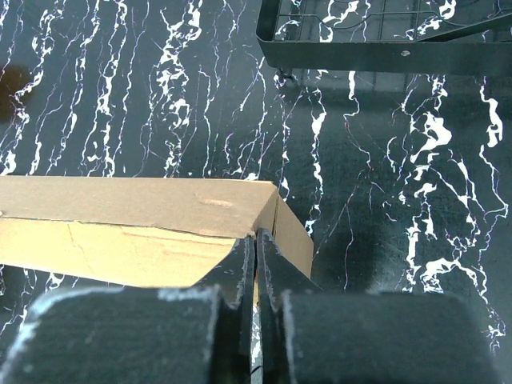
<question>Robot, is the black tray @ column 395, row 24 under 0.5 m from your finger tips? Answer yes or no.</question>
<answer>yes</answer>
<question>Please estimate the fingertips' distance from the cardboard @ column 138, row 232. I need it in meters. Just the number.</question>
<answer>0.061</answer>
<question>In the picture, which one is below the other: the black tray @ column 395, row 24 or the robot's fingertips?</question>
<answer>the robot's fingertips</answer>
